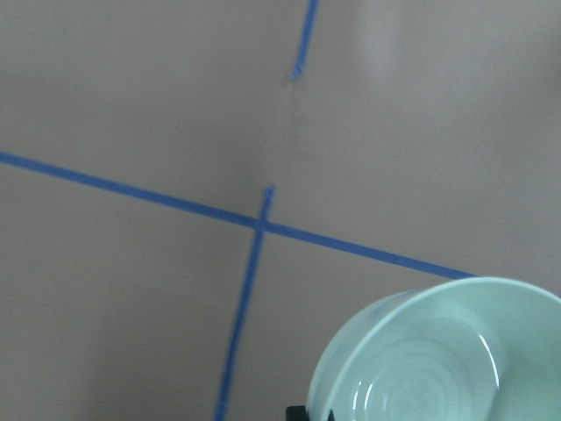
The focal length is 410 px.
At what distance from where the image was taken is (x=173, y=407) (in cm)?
36.3

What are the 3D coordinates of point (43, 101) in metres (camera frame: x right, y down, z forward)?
(-0.231, -0.109, 0.396)

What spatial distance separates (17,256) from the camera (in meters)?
0.371

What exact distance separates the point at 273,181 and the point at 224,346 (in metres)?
0.164

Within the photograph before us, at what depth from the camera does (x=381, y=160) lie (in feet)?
1.381

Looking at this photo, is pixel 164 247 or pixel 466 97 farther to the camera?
pixel 466 97

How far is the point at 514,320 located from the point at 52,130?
16.08 inches

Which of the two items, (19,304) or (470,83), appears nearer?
(19,304)

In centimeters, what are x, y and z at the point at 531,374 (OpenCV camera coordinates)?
(12.0, 7.7, 19.4)

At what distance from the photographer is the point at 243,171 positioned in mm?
405

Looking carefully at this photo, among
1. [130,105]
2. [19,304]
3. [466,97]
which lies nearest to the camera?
[19,304]

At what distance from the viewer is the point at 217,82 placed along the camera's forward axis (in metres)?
0.417

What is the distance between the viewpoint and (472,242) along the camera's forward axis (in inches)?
16.42

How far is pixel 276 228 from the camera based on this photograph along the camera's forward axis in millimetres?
399

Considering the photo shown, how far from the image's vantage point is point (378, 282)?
40.0 cm

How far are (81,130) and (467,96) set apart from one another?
40.2 centimetres

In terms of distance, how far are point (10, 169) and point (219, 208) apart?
198mm

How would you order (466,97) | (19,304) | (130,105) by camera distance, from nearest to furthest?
(19,304)
(130,105)
(466,97)

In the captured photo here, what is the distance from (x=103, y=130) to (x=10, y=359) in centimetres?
22.3

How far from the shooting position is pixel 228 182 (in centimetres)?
40.1

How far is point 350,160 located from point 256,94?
0.117 meters

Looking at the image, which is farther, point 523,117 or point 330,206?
point 523,117

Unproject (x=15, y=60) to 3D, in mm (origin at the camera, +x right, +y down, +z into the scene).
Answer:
(-262, -150, 399)
